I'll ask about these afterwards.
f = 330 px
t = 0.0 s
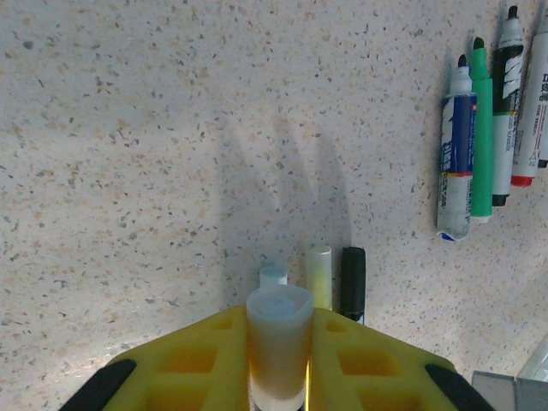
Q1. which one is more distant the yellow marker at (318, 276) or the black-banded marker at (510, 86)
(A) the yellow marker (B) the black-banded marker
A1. (B)

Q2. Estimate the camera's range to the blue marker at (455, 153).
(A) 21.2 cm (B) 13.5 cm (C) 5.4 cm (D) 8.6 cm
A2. (A)

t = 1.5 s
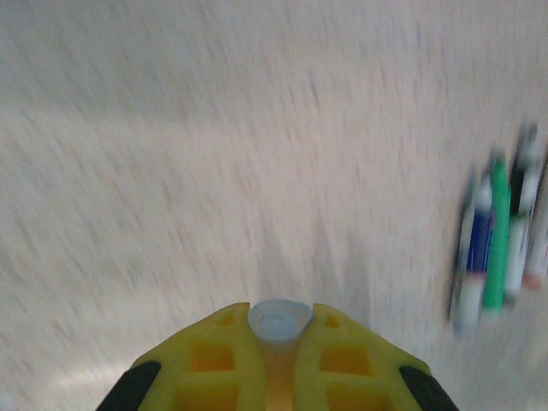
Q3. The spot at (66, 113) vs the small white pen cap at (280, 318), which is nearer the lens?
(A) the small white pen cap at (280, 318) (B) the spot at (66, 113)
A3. (A)

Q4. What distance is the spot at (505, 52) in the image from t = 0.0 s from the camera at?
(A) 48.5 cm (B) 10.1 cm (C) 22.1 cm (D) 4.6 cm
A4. (C)

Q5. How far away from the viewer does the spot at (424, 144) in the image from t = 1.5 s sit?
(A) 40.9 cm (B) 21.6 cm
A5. (B)

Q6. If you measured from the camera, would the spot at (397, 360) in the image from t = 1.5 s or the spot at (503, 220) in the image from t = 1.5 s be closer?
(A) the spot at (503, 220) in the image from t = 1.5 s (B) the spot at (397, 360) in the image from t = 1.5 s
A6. (B)

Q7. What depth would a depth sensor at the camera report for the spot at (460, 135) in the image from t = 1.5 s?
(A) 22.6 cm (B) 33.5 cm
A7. (A)

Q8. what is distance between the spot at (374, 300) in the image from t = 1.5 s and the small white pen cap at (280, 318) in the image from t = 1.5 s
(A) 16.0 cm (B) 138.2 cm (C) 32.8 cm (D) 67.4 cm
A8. (A)

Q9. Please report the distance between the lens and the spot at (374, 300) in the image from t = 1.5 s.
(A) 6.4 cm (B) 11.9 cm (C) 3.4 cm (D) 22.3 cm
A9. (D)

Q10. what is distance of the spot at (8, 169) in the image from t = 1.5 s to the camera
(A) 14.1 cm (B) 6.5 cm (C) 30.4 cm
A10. (A)

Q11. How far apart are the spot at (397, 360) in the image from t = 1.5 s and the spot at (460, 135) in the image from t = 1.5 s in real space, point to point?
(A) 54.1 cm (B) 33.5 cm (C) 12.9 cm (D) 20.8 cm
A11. (D)

